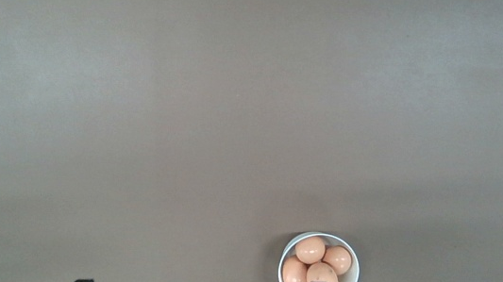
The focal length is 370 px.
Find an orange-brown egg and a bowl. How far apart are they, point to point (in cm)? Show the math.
Orange-brown egg: at (293, 269), depth ≈ 53.5 cm
Bowl: at (347, 280), depth ≈ 54.5 cm
Offset in the image plane ≈ 8.5 cm
Depth offset = 54.5 - 53.5 = 1.0 cm
Straight-line distance = √(offset in the image plane² + depth offset²) = √(8.5² + 1.0²) = 8.6 cm
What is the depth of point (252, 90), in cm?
54.5
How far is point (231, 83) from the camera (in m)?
0.54
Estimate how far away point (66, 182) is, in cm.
56.2
